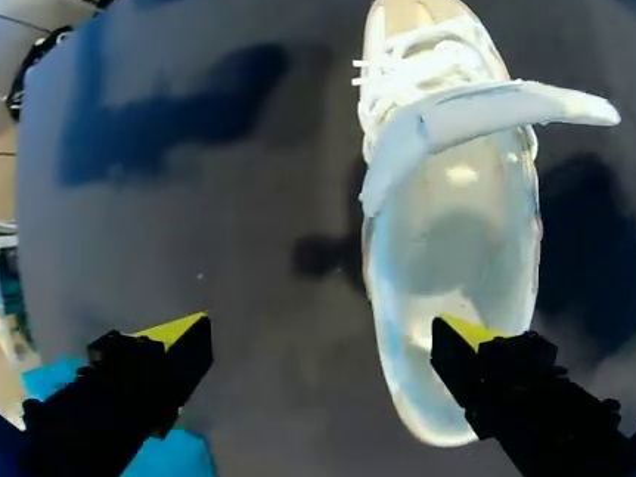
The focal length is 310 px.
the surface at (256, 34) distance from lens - 24.4 cm
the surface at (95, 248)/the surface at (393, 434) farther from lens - the surface at (95, 248)
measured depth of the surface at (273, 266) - 26.6 cm
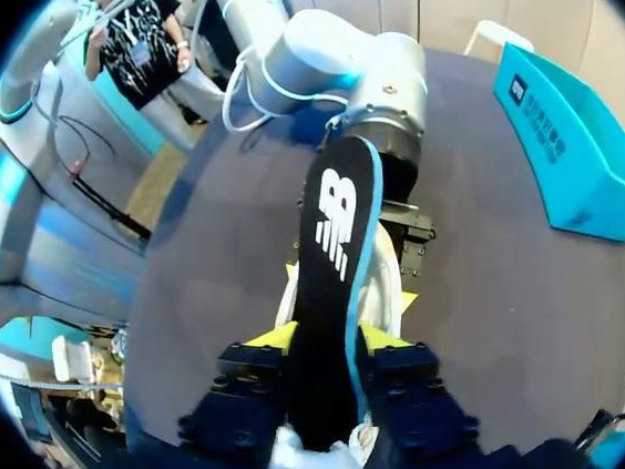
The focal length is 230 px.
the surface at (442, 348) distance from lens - 19.1 cm
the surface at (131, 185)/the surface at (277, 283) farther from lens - the surface at (131, 185)
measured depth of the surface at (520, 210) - 22.6 cm
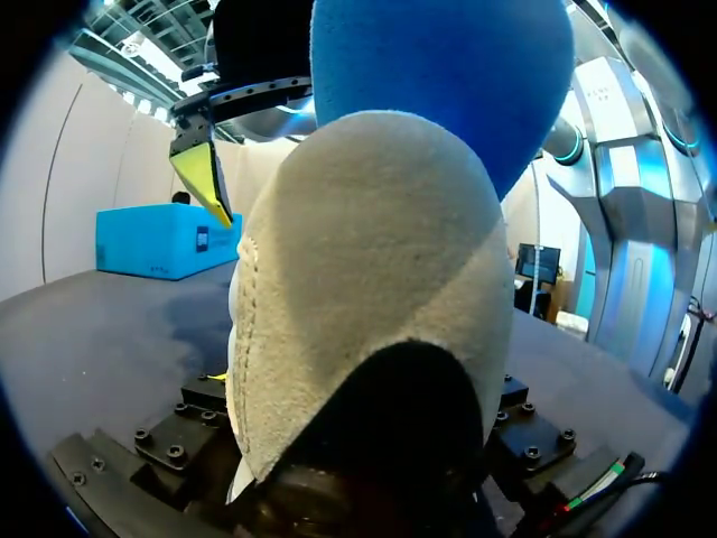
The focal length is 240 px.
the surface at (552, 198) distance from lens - 220.6 cm
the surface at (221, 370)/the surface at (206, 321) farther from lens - the surface at (206, 321)
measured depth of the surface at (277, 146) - 229.3 cm
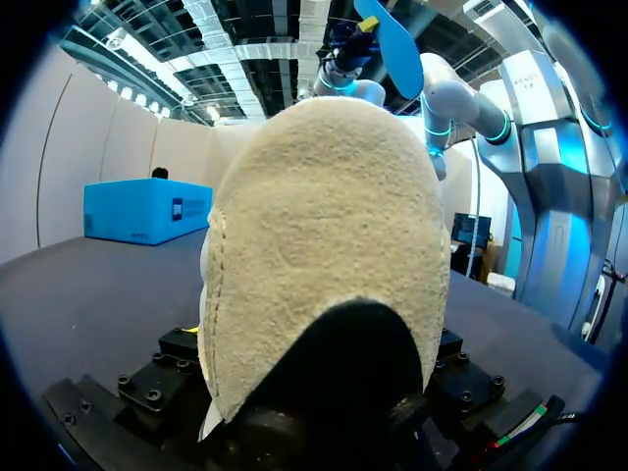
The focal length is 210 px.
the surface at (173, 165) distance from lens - 196.8 cm
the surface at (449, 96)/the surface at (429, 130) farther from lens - the surface at (429, 130)
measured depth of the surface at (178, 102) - 354.9 cm
